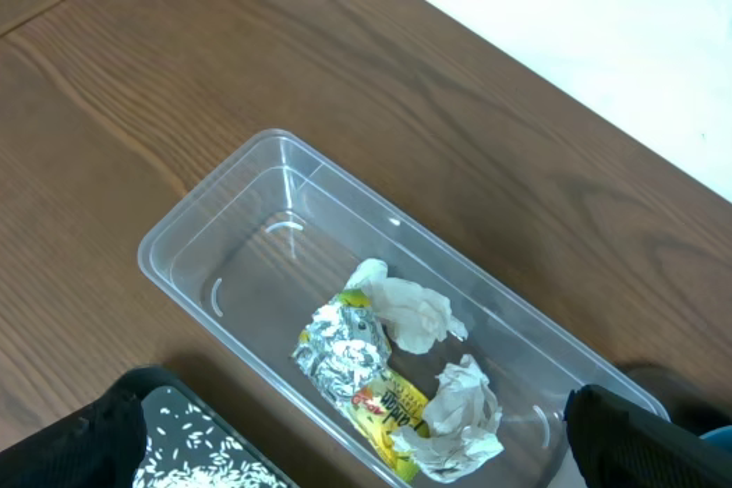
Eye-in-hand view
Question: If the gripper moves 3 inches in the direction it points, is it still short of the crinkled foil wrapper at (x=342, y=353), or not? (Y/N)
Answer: Y.

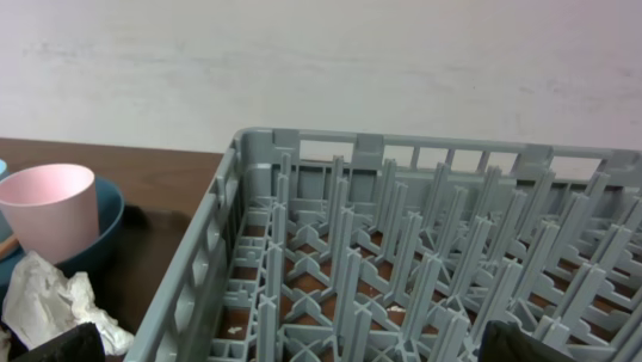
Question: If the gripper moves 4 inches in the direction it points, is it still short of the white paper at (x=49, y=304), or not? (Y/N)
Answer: Y.

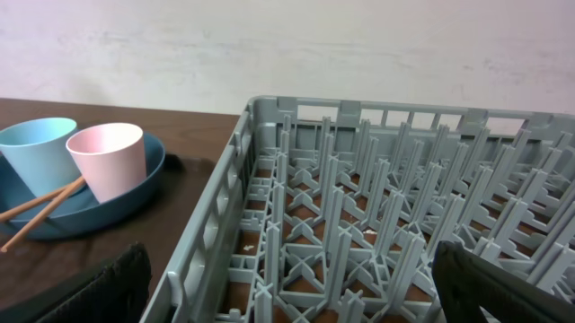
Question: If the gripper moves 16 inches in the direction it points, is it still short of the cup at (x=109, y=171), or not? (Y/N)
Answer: N.

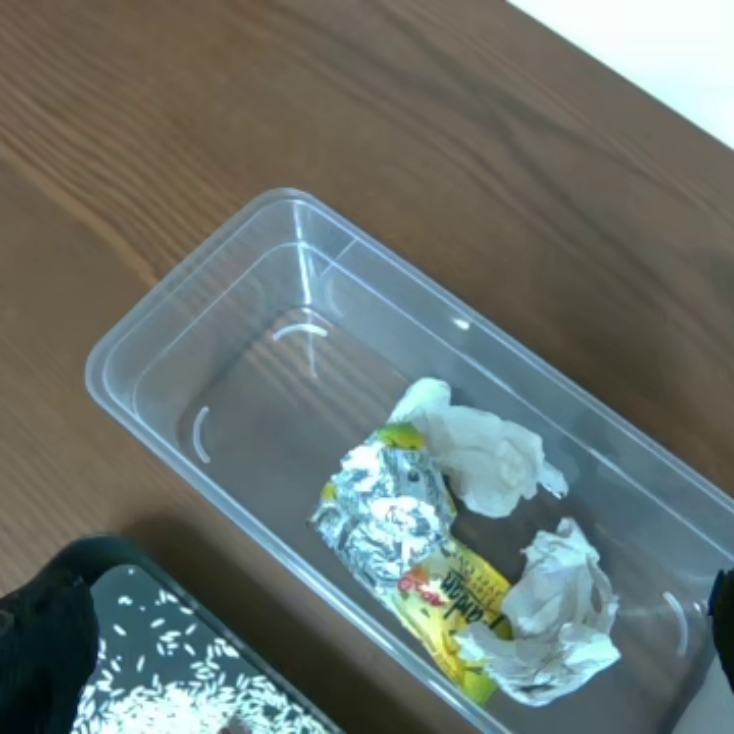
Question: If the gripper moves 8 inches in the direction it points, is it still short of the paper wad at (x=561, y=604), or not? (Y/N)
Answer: N.

